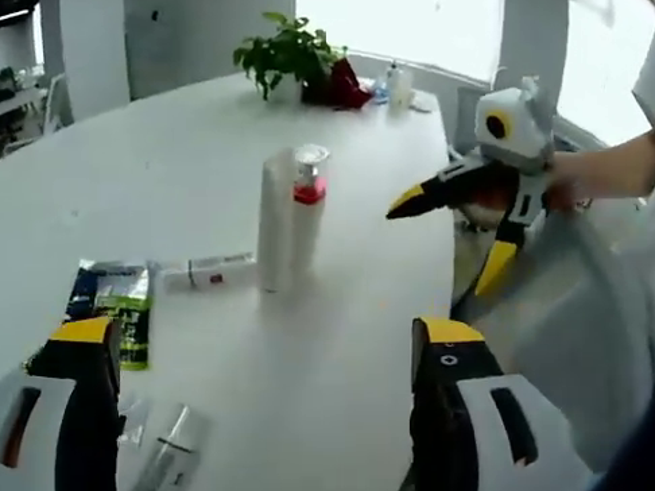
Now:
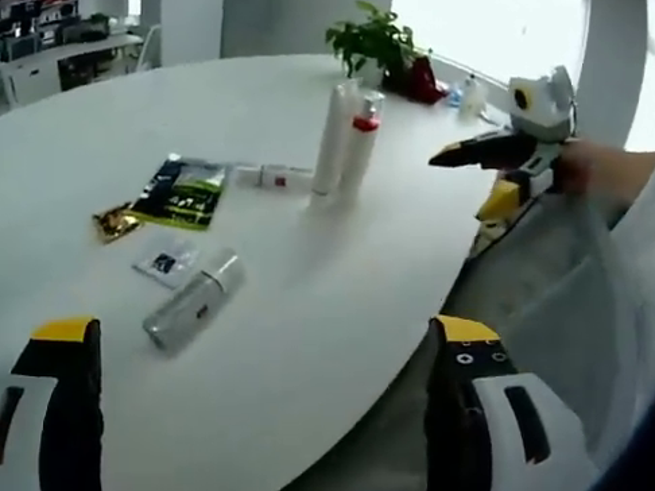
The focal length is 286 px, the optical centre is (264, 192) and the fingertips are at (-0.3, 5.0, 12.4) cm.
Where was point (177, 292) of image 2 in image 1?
[140, 471]
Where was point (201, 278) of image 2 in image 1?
[160, 447]
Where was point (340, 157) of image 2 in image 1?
[286, 246]
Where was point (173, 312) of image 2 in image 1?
out of view
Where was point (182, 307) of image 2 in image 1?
[151, 488]
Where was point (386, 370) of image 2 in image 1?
[393, 477]
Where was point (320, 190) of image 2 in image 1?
[269, 288]
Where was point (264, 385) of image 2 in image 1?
out of view
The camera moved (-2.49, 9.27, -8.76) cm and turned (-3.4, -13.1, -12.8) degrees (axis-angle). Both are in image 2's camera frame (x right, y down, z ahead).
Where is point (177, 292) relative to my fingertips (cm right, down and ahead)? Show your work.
In image 1: (140, 471)
Lens distortion: too large to triangulate
Depth by eye ≈ 25.2 cm
Right of the camera ≈ -8.3 cm
Down from the camera ≈ 9.5 cm
Offset = (right, down, depth) − fingertips = (-8.3, 9.5, 25.2) − (-0.3, 5.0, 12.4) = (-8.0, 4.5, 12.8) cm
Between the fingers? no
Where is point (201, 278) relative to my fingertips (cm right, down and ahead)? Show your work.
In image 1: (160, 447)
Lens distortion: too large to triangulate
Depth by eye ≈ 26.3 cm
Right of the camera ≈ -6.1 cm
Down from the camera ≈ 8.3 cm
Offset = (right, down, depth) − fingertips = (-6.1, 8.3, 26.3) − (-0.3, 5.0, 12.4) = (-5.8, 3.3, 13.9) cm
Between the fingers? no
